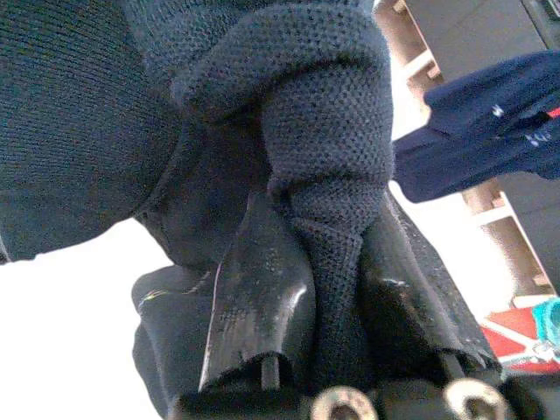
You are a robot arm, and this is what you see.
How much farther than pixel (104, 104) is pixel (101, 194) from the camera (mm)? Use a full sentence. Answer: From the camera, pixel (101, 194) is more distant than pixel (104, 104) by 20 millimeters.
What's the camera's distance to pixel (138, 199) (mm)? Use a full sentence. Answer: The distance from the camera to pixel (138, 199) is 123 millimeters.
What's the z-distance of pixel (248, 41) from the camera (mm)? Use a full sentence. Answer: From where the picture was taken, pixel (248, 41) is about 56 millimeters away.
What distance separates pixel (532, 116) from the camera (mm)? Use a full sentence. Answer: The distance from the camera to pixel (532, 116) is 709 millimeters.
